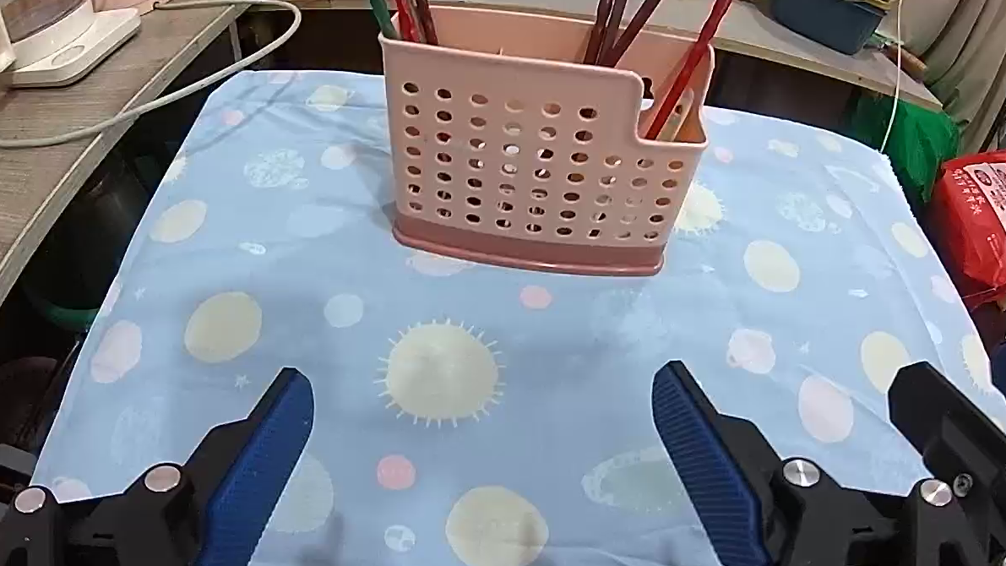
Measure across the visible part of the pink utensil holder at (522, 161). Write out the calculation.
True size ≈ 18.0 cm
Edge pixels: (389, 127), (700, 157)
Size in pixels = √((700 - 389)² + (157 - 127)²) = 312 px
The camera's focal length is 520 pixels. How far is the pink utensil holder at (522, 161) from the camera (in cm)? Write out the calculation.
Distance from the camera = focal length · true size / size in pixels = 520 · 18.0 / 312 = 30.0 cm
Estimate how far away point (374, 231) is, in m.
0.359
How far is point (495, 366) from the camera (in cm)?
28.9
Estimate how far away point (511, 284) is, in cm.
33.2
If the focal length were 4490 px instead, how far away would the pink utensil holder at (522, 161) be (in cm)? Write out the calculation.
Distance from the camera = focal length · true size / size in pixels = 4490 · 18.0 / 312 = 259.0 cm
